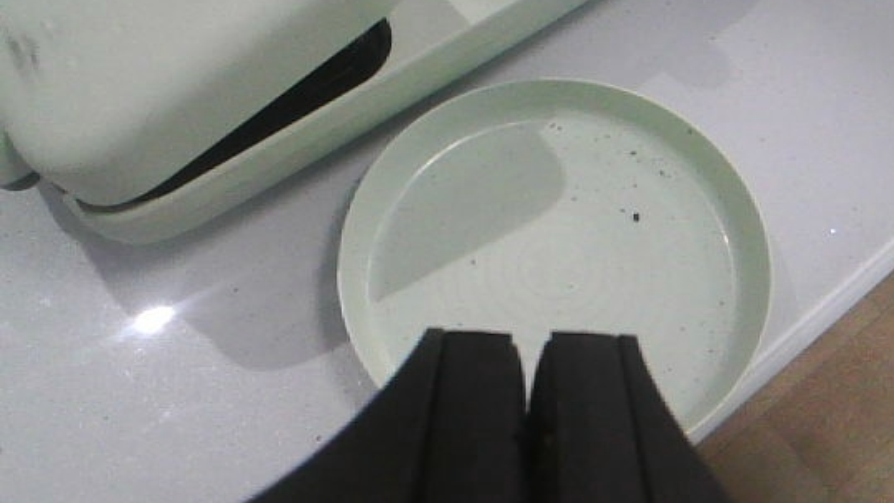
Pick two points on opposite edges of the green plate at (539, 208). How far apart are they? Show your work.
Real size ≈ 18.4 cm
Edges: (349, 211), (768, 278)
Size in pixels = √((768 − 349)² + (278 − 211)²) = 424 px
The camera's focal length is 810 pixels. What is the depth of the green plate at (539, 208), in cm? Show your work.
Depth = focal length × real size / size in pixels = 810 × 18.4 / 424 = 35.2 cm
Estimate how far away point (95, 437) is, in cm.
33.0
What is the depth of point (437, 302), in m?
0.35
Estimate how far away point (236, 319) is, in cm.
35.5
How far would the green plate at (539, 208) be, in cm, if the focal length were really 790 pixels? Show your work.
Depth = focal length × real size / size in pixels = 790 × 18.4 / 424 = 34.3 cm
